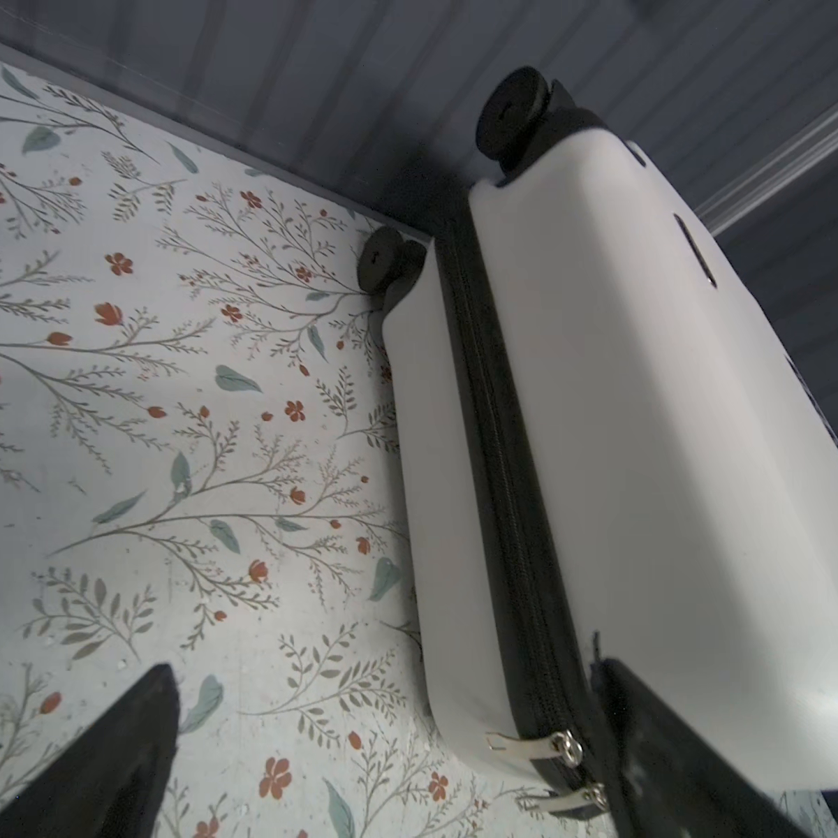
For a straight-on approach to the zip slider near (558,746), shift the end effector 8 cm to the right and 12 cm down.
The approach depth from the fingertips to the zip slider near (558,746) is about 6 cm.
Relative to my fingers, the luggage near (642,513) is on my right.
Depth-wise, along the approach, the luggage near (642,513) lies in front of the fingers by 10 cm.
